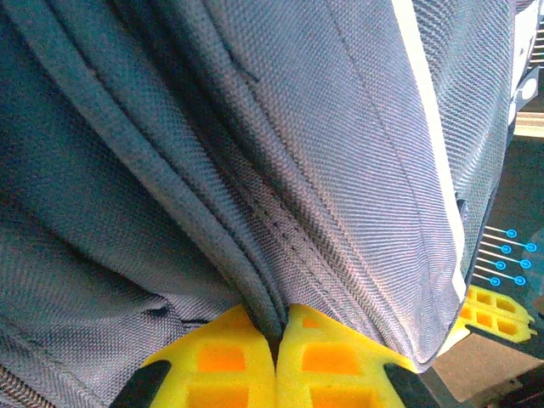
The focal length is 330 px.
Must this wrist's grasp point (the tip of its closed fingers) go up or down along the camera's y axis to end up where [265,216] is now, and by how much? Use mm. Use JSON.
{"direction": "up", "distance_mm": 31}

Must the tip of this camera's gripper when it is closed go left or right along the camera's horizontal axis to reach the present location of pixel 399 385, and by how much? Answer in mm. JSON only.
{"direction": "right", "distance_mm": 20}

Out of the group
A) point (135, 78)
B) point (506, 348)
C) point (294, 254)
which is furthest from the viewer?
point (506, 348)

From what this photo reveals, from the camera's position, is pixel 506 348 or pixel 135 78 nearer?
pixel 135 78

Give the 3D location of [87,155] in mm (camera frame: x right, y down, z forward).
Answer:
(-38, -10, 67)

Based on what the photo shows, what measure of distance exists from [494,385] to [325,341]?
17.6cm

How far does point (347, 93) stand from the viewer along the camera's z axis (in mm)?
75

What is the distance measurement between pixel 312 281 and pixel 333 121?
4.1cm

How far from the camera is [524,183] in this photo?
71.6 cm

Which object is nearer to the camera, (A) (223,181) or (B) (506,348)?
(A) (223,181)

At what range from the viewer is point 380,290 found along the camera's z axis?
3.91 inches

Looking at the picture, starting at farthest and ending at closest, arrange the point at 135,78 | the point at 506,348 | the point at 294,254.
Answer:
the point at 506,348
the point at 294,254
the point at 135,78

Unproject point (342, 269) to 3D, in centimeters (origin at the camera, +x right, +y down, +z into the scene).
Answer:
(1.9, 1.7, 8.8)

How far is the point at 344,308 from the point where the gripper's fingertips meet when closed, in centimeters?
2.1

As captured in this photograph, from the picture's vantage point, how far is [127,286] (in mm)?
86

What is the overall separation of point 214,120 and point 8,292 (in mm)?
57

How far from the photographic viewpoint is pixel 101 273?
8.1 cm

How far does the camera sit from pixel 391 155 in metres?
0.091

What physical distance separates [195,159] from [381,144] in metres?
0.049

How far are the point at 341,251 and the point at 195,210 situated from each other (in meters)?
0.040

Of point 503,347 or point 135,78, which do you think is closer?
point 135,78

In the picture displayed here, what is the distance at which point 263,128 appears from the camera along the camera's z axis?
0.217 feet

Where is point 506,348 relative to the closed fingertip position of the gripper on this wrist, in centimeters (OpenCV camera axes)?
(12.1, 4.1, 7.8)

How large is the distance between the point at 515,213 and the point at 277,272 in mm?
817

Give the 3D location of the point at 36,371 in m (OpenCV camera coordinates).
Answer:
(-0.056, 0.040, 0.077)

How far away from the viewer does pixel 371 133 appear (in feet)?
0.273

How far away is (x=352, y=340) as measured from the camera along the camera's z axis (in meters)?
0.070
